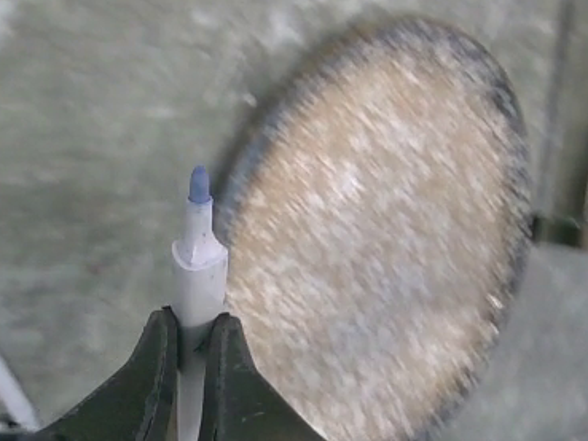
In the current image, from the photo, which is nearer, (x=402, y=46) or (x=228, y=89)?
(x=228, y=89)

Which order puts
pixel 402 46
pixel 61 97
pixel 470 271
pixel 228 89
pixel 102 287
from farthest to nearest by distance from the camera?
pixel 470 271 > pixel 402 46 > pixel 228 89 > pixel 102 287 > pixel 61 97

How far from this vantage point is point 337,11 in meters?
0.33

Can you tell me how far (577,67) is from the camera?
1.543 ft

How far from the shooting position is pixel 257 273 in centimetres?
31.3

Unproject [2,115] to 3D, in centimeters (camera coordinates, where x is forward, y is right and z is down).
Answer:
(22.7, -11.0, -4.0)

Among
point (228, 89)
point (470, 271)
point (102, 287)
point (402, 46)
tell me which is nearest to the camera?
point (102, 287)

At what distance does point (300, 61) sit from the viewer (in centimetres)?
31.8

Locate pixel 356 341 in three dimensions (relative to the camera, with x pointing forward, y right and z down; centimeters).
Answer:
(37.5, 3.6, 7.3)

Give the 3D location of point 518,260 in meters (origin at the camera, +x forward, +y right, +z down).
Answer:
(0.458, 0.158, 0.029)

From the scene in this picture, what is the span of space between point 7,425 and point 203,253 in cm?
17.0

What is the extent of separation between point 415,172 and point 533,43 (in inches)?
5.94

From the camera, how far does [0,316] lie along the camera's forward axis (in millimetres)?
239

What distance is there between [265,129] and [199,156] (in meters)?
0.03

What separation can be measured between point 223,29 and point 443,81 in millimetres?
150

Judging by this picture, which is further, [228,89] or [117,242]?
[228,89]

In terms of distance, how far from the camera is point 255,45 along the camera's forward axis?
29.8 cm

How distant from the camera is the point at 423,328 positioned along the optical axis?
0.42 meters

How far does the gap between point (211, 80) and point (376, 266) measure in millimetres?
153

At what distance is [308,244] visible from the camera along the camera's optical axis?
1.092 feet

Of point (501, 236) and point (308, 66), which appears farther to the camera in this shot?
point (501, 236)

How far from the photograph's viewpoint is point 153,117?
269mm

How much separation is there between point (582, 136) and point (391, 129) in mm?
194
